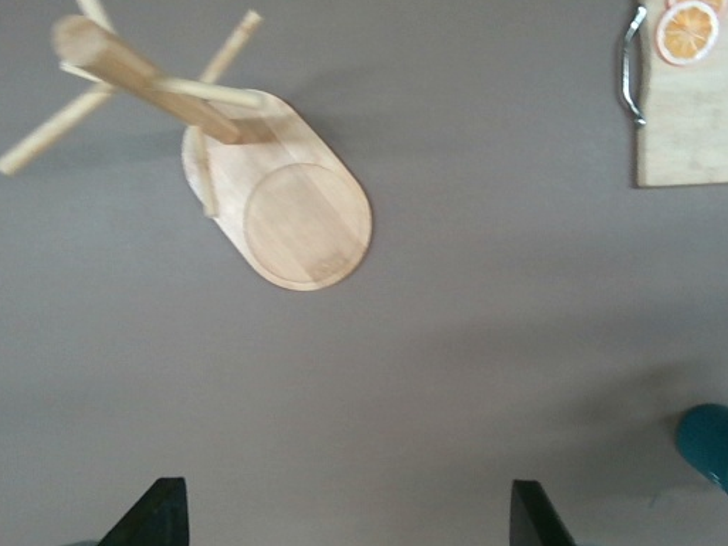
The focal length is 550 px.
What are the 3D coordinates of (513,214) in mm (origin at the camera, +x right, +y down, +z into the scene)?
(155, -60, 571)

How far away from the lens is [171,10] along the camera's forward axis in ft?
1.825

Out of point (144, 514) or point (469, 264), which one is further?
point (469, 264)

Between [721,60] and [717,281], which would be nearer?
[721,60]

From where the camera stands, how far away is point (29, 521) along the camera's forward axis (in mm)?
610

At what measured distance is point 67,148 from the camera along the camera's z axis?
57.0cm

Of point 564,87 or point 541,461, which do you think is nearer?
point 564,87

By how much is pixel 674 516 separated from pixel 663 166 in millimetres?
395

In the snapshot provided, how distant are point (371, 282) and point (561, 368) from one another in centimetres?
22.7

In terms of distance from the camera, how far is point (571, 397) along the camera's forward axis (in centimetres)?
58.8

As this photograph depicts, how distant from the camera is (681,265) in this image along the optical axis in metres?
0.573

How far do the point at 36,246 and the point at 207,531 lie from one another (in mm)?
359

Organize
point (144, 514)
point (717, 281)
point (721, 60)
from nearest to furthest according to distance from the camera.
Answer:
1. point (144, 514)
2. point (721, 60)
3. point (717, 281)

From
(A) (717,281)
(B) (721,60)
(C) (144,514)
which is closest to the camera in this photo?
(C) (144,514)

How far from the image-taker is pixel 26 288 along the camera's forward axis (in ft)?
1.918

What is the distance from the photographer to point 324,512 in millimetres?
604

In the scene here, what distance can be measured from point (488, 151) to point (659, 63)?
18.4 cm

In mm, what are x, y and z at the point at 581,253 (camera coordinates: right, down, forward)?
(229, -21, 573)

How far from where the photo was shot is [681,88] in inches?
21.30

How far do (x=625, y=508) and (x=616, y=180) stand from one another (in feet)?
1.206

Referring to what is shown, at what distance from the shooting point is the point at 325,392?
591 millimetres

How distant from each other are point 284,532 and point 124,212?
0.390 meters

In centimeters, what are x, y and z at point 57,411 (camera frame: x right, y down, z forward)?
(-33.3, 15.1, 59.7)
